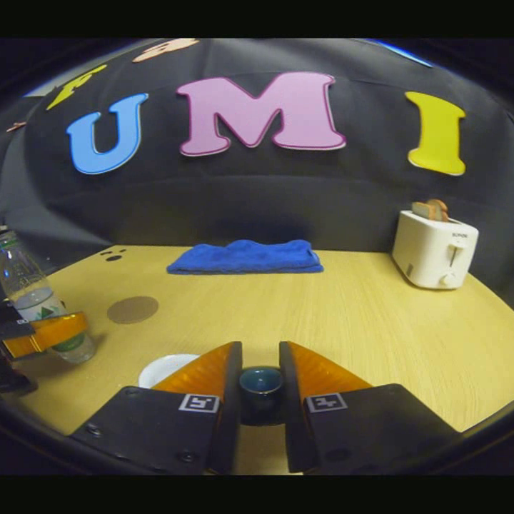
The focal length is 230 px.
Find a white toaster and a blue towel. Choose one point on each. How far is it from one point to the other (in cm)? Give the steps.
White toaster: at (435, 248), depth ≈ 32.3 cm
Blue towel: at (245, 257), depth ≈ 53.5 cm
Offset in the image plane ≈ 35.1 cm
Depth offset = 53.5 - 32.3 = 21.2 cm
Straight-line distance = √(offset in the image plane² + depth offset²) = √(35.1² + 21.2²) = 41.0 cm
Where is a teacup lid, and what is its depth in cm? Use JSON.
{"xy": [260, 380], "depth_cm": 10.2}
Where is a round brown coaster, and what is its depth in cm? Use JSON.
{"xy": [133, 309], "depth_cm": 36.2}
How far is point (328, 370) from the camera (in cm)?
9.9
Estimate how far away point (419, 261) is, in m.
0.365
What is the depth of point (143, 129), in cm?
44.3
